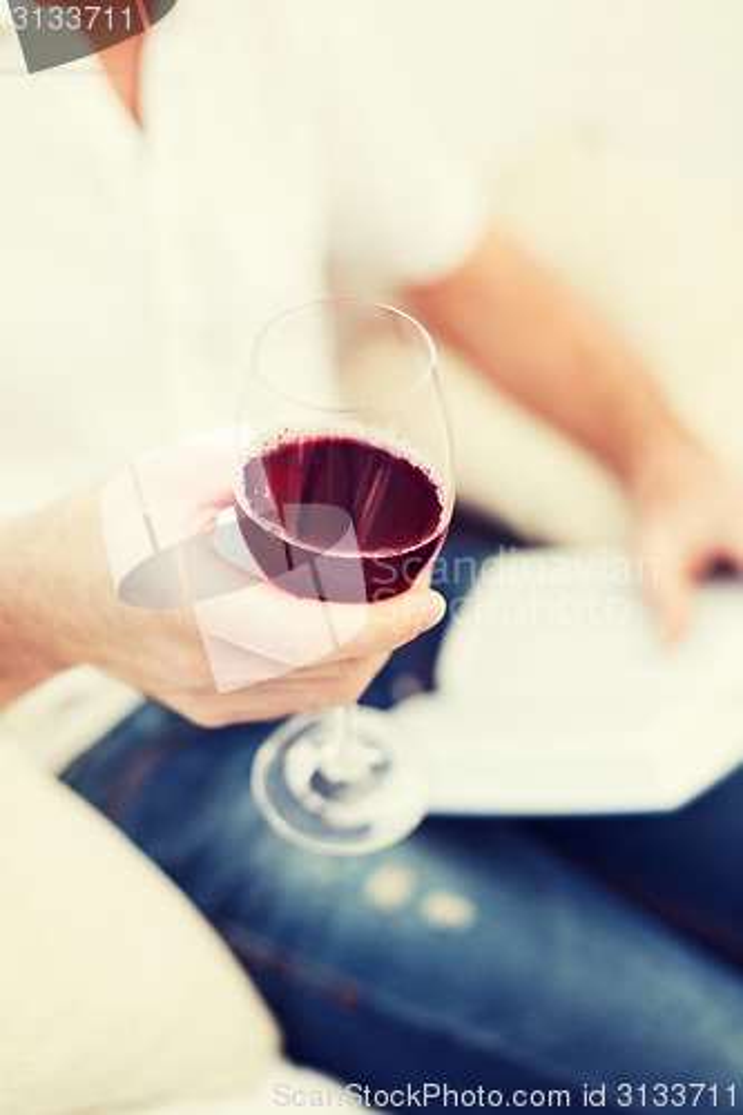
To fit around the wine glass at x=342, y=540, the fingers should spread 73 mm.
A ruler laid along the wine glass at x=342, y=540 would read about 205 mm.
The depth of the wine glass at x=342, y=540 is 698 mm.
